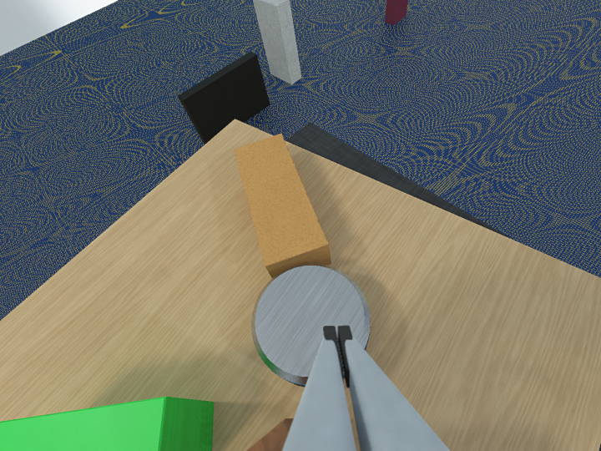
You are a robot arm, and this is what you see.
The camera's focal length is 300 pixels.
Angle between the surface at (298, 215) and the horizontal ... 0 degrees
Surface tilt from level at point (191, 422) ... 90 degrees
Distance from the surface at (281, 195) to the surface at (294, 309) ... 10 cm
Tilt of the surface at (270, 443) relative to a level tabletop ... 0 degrees
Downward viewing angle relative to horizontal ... 56 degrees
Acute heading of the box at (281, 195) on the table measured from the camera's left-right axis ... 73 degrees
